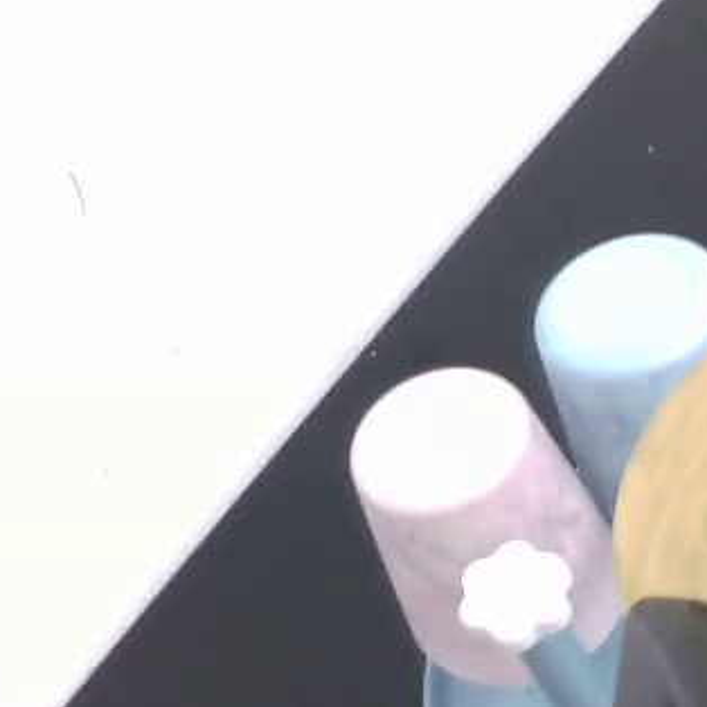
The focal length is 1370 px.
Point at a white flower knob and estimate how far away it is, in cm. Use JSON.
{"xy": [518, 588], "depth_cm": 38.5}
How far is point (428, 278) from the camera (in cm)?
74.8
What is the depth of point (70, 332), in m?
0.59
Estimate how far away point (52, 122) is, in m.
0.55
